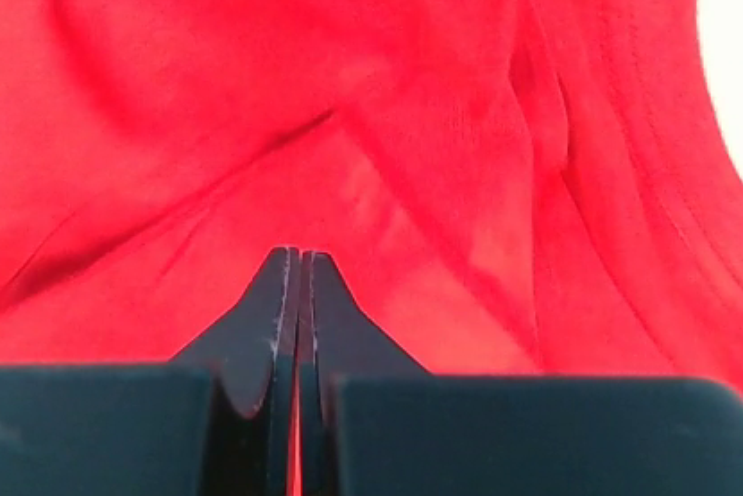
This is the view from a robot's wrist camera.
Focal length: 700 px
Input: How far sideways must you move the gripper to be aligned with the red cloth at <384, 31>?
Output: 20 mm to the right
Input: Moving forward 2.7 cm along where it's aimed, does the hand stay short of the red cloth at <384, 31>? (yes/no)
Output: yes
